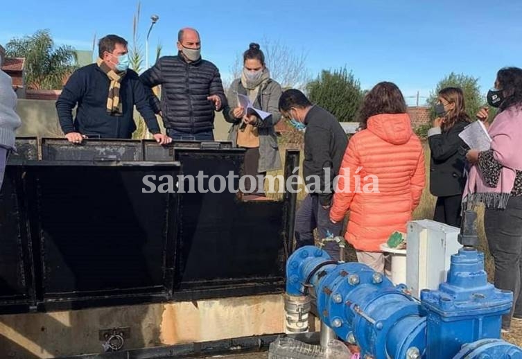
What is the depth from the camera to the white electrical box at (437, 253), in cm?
194.6
